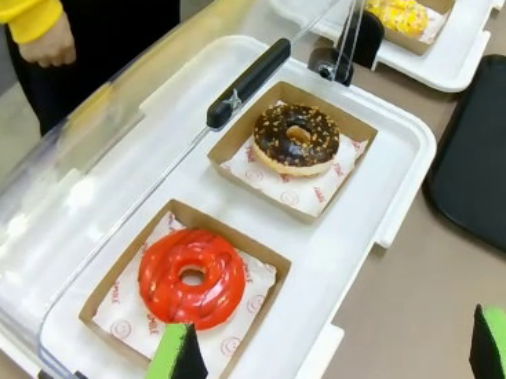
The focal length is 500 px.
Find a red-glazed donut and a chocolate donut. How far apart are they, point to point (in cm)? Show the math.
Red-glazed donut: pixel (207, 303), depth: about 39.3 cm
Chocolate donut: pixel (295, 138), depth: about 52.4 cm
Offset across the image: about 16.0 cm
Depth offset = 52.4 - 39.3 = 13.1 cm
Straight-line distance = sqrt(offset across the image^2 + depth offset^2) = sqrt(16.0^2 + 13.1^2) = 20.7 cm
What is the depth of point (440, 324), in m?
0.453
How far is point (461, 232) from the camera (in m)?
0.520
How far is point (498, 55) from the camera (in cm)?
71.3
